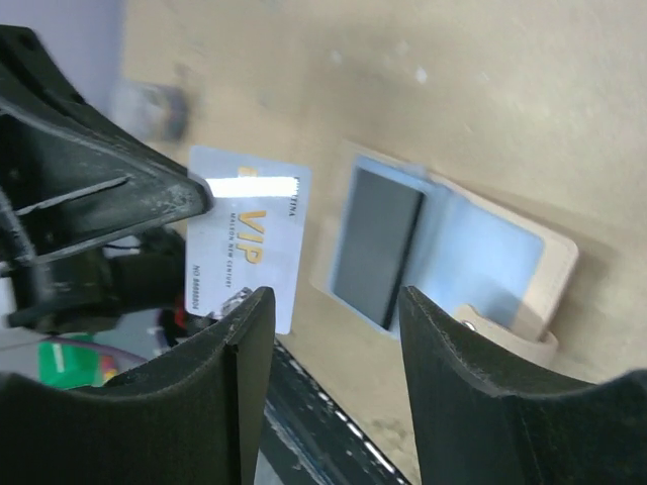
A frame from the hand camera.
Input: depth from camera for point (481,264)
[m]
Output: 0.218 meters from the camera.
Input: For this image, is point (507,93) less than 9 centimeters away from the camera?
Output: no
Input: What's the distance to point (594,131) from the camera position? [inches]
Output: Its depth is about 7.0 inches.
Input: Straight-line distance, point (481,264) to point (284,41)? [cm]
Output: About 21.9 centimeters, straight-line.
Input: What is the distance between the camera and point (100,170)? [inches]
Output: It's 7.6 inches away.
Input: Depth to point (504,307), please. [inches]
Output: Approximately 8.2 inches.
